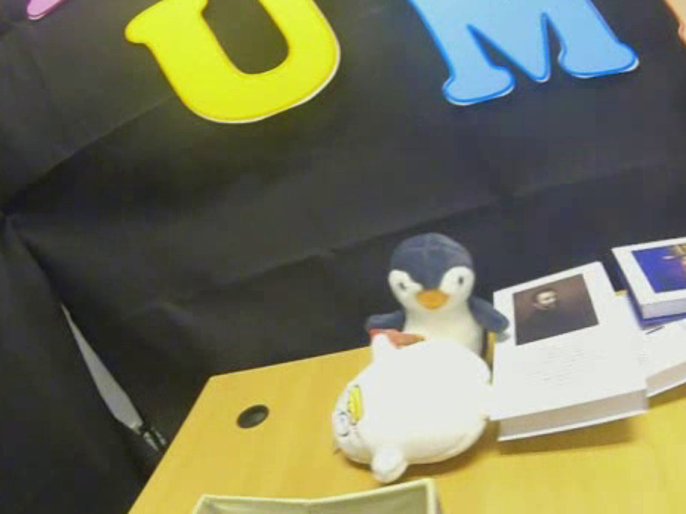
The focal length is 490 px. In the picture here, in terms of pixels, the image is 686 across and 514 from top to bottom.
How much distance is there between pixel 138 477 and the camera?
0.94 m

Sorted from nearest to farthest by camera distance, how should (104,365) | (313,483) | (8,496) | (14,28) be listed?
1. (313,483)
2. (8,496)
3. (14,28)
4. (104,365)

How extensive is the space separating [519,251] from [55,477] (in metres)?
0.99

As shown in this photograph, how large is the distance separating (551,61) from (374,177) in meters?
0.39

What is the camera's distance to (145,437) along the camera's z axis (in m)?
1.02

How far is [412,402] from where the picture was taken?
0.47 m

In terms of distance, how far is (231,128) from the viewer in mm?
780

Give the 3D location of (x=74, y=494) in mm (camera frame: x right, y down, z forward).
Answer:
(-524, 540, 754)

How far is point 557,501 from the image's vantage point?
0.38 m

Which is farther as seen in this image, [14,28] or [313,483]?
[14,28]

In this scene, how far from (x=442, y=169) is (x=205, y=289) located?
497 mm

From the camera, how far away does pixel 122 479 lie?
89.3cm

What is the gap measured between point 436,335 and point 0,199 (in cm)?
88.0

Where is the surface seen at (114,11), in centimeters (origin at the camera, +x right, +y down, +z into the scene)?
(-35.1, -53.8, 70.8)

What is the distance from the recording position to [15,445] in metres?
0.67

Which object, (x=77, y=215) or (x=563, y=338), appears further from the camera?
(x=77, y=215)

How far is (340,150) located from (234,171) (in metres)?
0.18

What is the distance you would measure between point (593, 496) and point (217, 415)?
0.60 metres

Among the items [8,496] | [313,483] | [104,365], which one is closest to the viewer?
[313,483]

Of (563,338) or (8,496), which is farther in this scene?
(8,496)

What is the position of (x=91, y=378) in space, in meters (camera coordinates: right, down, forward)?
(-0.539, 0.291, 0.913)

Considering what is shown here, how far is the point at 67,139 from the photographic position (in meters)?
0.80

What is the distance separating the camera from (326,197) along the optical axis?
80.7 cm
